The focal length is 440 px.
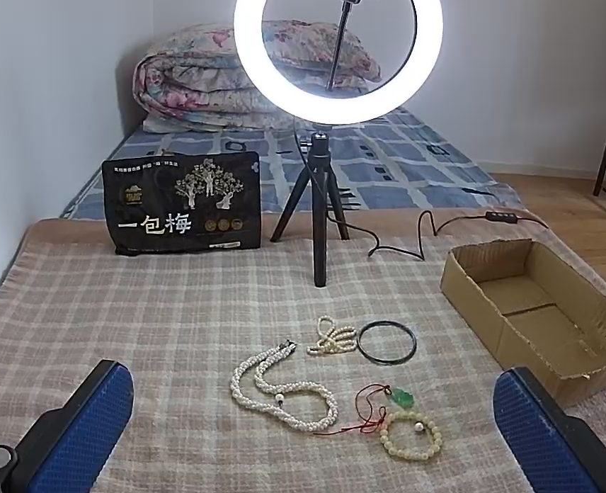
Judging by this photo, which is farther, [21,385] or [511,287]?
[511,287]

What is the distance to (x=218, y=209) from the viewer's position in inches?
25.10

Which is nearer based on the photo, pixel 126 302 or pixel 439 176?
pixel 126 302

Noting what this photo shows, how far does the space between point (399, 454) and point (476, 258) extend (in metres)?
0.325

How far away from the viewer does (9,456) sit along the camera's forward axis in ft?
0.214

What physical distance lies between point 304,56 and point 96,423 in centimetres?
124.4

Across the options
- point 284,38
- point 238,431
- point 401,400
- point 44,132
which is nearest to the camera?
point 238,431

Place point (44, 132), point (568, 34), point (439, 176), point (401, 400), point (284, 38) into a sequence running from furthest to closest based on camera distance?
point (568, 34), point (284, 38), point (439, 176), point (44, 132), point (401, 400)

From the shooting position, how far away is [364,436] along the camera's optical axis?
0.384 m

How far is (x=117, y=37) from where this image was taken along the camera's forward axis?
1090 millimetres

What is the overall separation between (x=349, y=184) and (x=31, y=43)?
2.355 ft

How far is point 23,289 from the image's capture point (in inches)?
21.15

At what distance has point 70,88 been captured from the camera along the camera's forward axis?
0.802 meters

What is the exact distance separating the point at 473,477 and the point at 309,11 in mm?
1678

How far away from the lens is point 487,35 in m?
1.664

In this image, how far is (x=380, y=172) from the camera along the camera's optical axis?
3.416 ft

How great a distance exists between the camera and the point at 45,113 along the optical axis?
0.695 metres

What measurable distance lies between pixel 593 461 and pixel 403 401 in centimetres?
37.5

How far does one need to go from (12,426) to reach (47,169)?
540 millimetres

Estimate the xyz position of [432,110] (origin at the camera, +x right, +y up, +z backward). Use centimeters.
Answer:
(57.9, 61.2, -183.8)

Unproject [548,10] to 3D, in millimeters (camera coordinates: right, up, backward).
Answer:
(1151, 1106, -1599)

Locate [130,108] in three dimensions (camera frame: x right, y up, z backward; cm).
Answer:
(-57.1, 45.6, -131.6)
